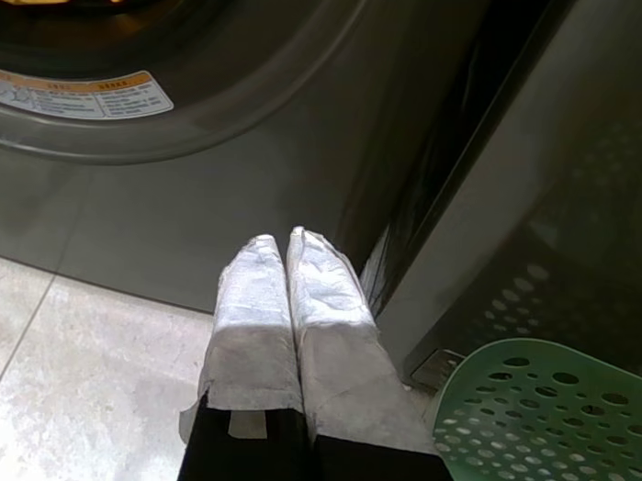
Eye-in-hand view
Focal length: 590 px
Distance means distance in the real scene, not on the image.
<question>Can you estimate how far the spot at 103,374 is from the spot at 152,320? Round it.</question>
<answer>Roughly 4 in</answer>
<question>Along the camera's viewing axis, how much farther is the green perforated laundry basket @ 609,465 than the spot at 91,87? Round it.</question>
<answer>Roughly 3 in</answer>
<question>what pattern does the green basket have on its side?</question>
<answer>rows of oval holes</answer>
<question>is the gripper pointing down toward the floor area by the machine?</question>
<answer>yes, toward the floor</answer>
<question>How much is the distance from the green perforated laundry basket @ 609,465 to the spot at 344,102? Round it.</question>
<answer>Roughly 16 in</answer>
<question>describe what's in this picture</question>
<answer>A gripper with two pale wrapped fingers is in front of a dark gray front-loading machine on a light tiled floor, with a green basket at the lower right.</answer>
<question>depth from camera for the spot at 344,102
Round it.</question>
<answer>Roughly 16 in</answer>
